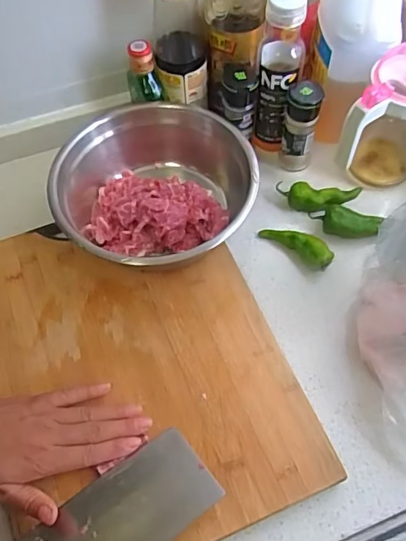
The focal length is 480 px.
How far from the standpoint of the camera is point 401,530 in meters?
0.43

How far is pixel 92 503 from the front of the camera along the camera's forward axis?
40.0cm

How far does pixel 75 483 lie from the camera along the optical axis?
42.1 centimetres

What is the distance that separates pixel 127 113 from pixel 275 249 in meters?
0.23

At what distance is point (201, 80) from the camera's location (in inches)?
22.82

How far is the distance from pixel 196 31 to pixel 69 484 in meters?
0.51

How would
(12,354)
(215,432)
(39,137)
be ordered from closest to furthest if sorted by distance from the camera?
1. (215,432)
2. (12,354)
3. (39,137)

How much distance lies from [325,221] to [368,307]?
0.386ft

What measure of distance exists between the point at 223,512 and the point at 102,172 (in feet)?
1.31

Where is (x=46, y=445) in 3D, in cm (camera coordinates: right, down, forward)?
(-13.3, 15.0, 40.8)

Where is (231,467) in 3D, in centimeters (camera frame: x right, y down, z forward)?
(2.6, 17.8, 42.3)

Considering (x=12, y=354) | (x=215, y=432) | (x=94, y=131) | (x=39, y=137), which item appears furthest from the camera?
(x=39, y=137)

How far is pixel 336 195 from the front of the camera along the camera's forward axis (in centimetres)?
57.0

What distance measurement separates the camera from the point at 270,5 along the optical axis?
496 mm

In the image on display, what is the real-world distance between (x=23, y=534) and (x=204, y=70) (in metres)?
0.51

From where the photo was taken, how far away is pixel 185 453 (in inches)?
16.24

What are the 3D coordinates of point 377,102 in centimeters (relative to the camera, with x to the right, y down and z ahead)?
(17.6, -16.8, 49.2)

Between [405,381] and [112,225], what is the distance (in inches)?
13.13

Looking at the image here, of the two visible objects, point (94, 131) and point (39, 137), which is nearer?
point (94, 131)

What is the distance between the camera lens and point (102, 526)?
0.39m

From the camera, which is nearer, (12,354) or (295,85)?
(12,354)

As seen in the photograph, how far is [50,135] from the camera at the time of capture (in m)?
0.64

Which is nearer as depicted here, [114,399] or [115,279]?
[114,399]
